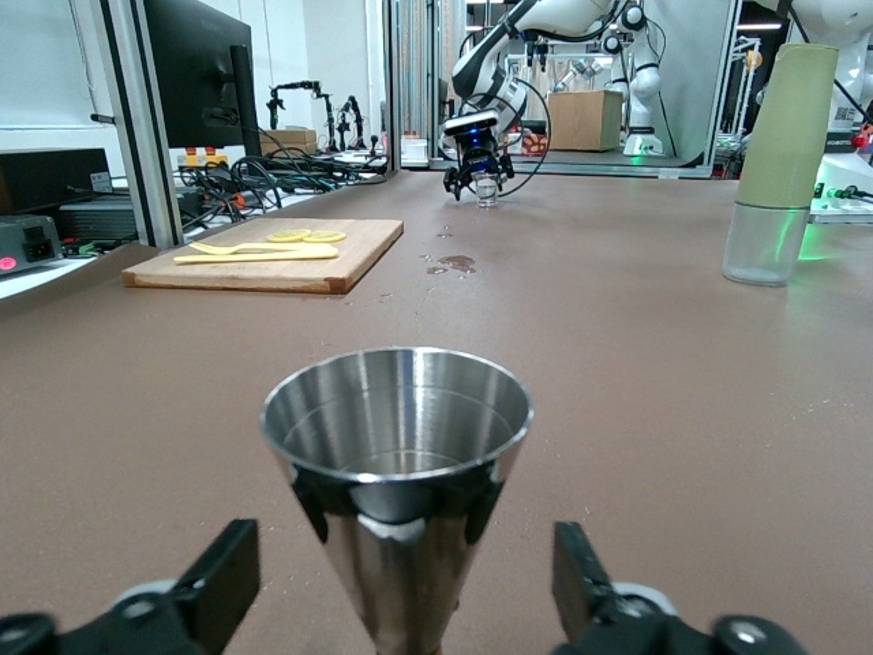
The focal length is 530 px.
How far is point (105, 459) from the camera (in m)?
0.270
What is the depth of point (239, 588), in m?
0.138
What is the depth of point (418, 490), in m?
0.081
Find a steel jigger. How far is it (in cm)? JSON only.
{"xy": [396, 452], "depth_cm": 11.4}
